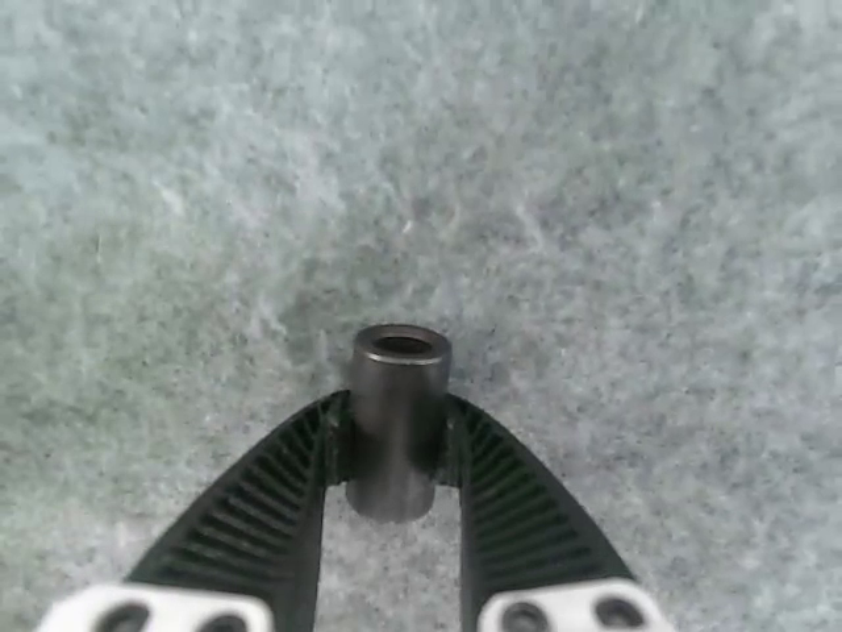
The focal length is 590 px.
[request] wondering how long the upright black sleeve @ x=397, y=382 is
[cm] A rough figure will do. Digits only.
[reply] 4
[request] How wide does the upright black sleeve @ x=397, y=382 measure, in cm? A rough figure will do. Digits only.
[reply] 2
